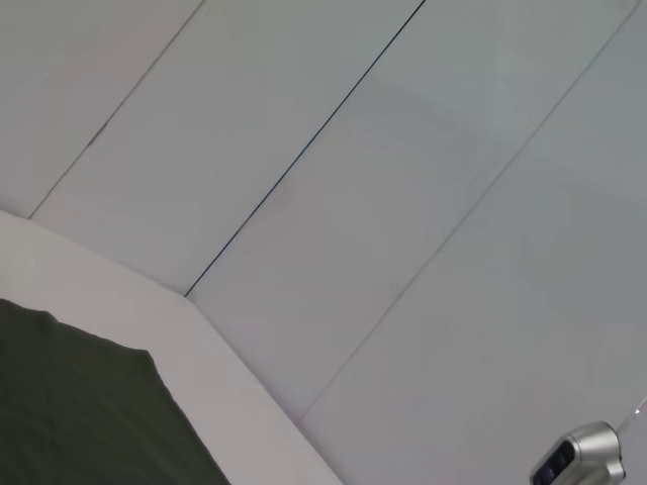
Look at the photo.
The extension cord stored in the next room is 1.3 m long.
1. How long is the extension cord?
The extension cord is 1.3 m long.
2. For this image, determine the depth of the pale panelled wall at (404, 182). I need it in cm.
110.9 cm.
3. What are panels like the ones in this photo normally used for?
They are normally used to cover or form a flat surface.
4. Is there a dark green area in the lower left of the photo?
Yes, there is a dark green area in the lower left.
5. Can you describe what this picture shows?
It shows a pale grey surface split by slanted seams, with a white band and a dark green area at the lower left and part of a silver and black object at the lower right.
